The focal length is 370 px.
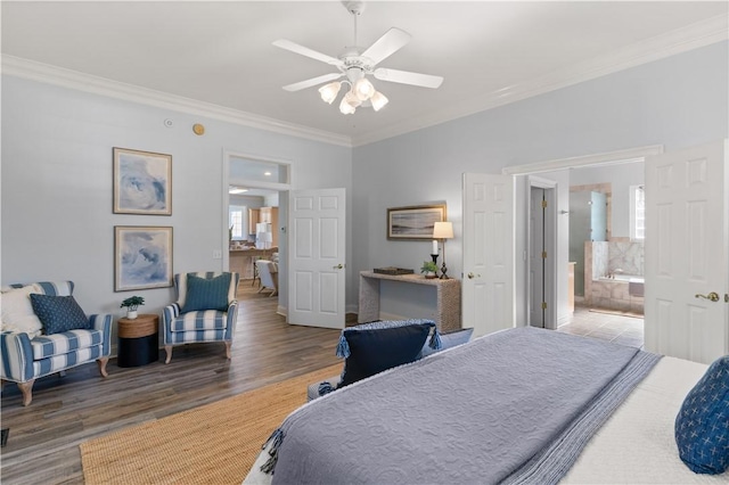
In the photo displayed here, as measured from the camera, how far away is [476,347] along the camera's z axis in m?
2.15

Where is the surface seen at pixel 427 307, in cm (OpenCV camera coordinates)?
(87, 90, 508)

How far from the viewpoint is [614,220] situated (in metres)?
7.12

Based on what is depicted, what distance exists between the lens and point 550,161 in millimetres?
3848

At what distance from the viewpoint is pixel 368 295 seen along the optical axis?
559 cm

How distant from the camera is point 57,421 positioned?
265 centimetres

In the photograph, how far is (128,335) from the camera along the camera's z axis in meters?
3.73

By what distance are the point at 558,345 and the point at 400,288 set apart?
327 centimetres

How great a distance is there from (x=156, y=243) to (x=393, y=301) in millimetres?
3236

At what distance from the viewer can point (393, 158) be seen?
5.59 meters

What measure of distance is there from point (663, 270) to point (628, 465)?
2.47 metres

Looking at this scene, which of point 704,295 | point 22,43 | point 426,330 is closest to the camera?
point 426,330

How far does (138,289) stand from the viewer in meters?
4.21

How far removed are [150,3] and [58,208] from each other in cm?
238

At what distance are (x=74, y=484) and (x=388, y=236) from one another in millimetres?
4396

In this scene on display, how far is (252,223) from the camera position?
1216 centimetres

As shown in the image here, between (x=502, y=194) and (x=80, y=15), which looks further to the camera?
(x=502, y=194)

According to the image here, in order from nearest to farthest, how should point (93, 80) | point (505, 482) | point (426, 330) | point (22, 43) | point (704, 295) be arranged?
1. point (505, 482)
2. point (426, 330)
3. point (704, 295)
4. point (22, 43)
5. point (93, 80)

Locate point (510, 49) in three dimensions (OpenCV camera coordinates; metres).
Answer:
(1.28, -1.68, 3.23)

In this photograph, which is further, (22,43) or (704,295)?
(22,43)

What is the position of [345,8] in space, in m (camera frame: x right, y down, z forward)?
(-0.13, -1.66, 2.62)

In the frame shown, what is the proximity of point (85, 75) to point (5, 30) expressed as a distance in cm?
82

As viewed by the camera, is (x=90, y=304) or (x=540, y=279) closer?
(x=90, y=304)
